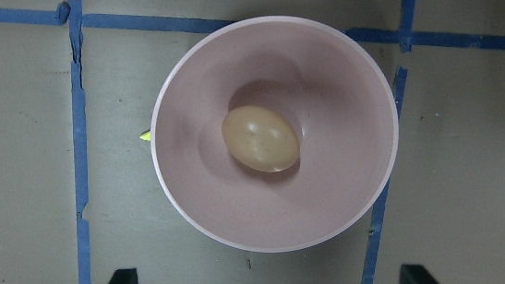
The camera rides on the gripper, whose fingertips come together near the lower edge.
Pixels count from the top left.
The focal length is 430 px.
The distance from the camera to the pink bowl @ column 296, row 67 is 30.0 cm.
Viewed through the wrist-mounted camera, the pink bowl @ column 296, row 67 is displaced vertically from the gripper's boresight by 8.3 cm up.
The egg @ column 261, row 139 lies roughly 13.4 cm from the fingertips.
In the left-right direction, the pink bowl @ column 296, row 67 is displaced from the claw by 3.3 cm to the right.
